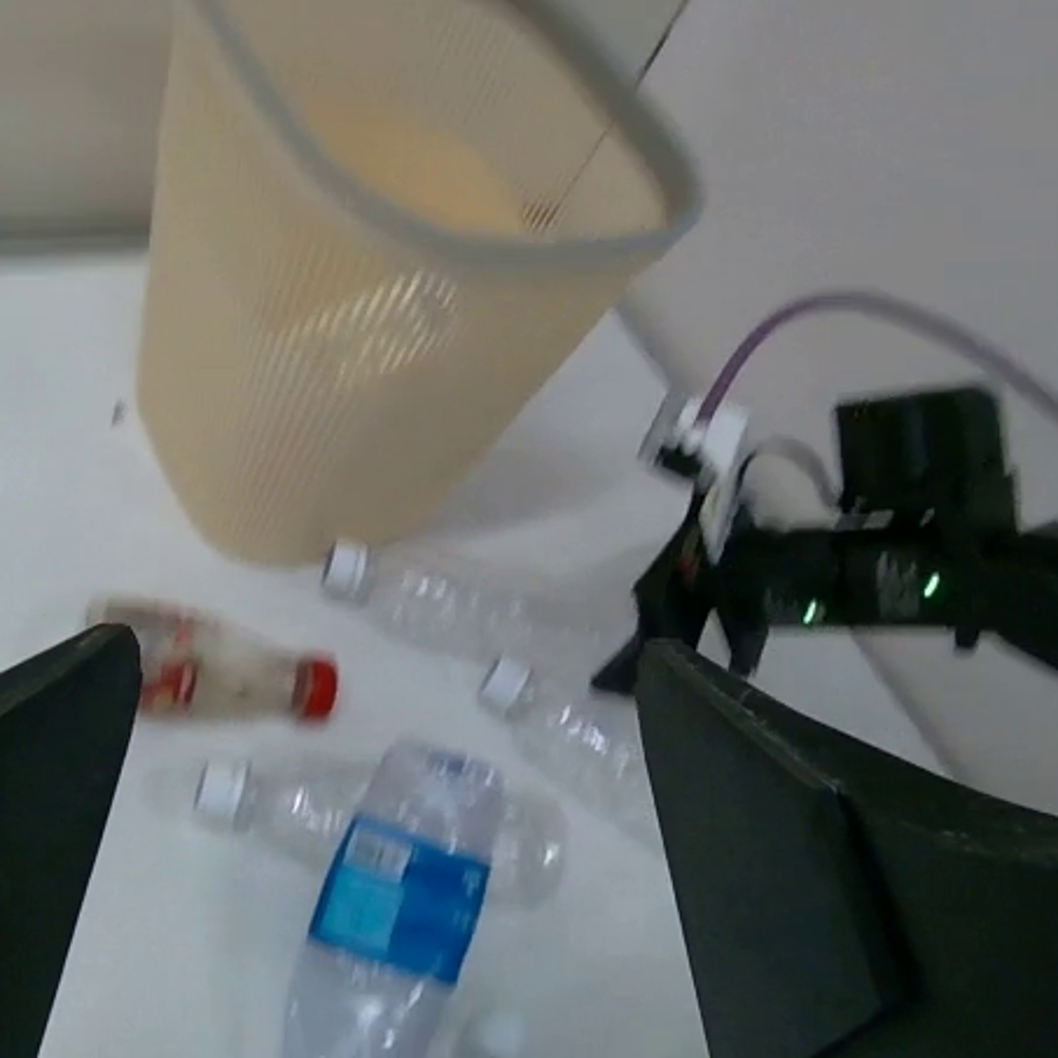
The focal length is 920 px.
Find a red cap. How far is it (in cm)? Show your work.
Location: (318, 671)
Opposite edges: (317, 659), (317, 718)
Span in the image = 718 − 659 = 59 px
Real span ≈ 3.5 cm
Distance = focal length × real span / span in the image = 920 × 3.5 / 59 = 54.6 cm
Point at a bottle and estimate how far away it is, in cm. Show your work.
Location: (407, 879)
Opposite edges: (315, 909), (464, 958)
Span in the image = √((464 − 315)² + (958 − 909)²) = 157 px
Real span ≈ 7.6 cm
Distance = focal length × real span / span in the image = 920 × 7.6 / 157 = 44.5 cm
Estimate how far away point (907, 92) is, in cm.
67.7
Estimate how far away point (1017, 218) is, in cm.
63.8
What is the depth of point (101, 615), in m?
0.481
